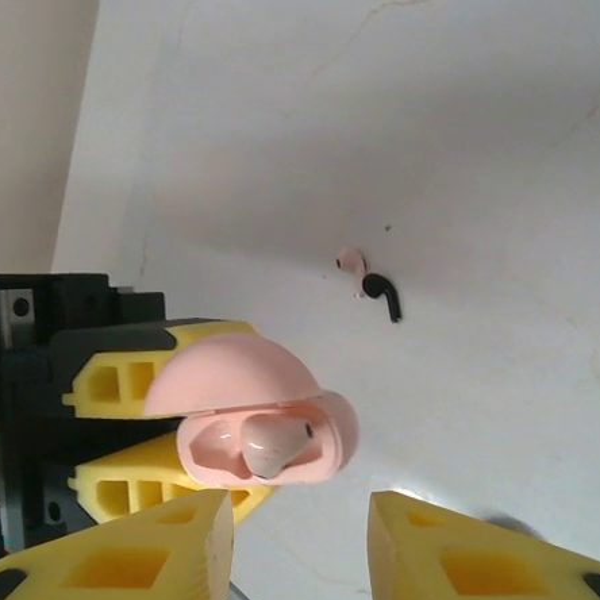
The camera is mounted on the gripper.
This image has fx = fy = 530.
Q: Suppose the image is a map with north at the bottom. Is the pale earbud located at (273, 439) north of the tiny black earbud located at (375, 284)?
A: yes
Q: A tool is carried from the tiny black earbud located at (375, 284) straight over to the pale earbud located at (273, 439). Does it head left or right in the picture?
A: left
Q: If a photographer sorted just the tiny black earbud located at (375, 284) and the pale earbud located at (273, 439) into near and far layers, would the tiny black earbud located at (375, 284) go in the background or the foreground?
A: the background
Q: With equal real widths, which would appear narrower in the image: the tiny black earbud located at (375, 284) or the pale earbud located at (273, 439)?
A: the tiny black earbud
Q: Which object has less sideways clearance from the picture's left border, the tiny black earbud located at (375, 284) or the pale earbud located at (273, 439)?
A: the pale earbud
